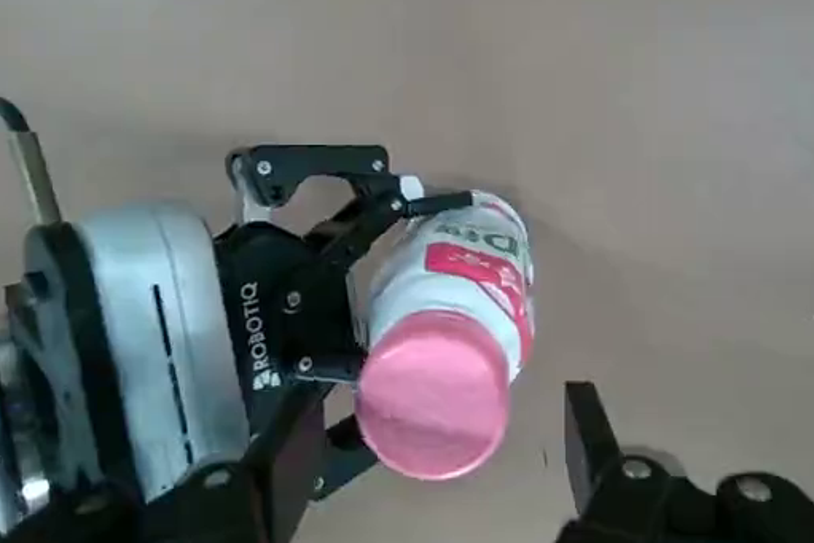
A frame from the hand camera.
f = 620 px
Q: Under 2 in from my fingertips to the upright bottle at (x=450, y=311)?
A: yes
